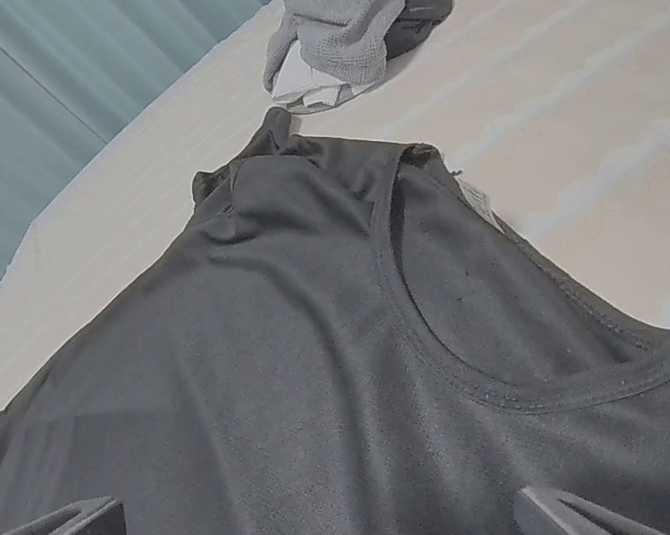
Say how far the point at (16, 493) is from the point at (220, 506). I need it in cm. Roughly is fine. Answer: About 28 centimeters.
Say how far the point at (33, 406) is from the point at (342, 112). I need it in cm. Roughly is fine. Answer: About 44 centimeters.
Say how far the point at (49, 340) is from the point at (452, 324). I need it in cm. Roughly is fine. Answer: About 52 centimeters.
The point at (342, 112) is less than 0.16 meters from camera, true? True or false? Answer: false
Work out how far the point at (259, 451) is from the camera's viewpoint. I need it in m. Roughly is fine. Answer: I'd estimate 0.20 meters.
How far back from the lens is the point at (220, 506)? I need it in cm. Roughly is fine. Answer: Its depth is about 19 centimeters.
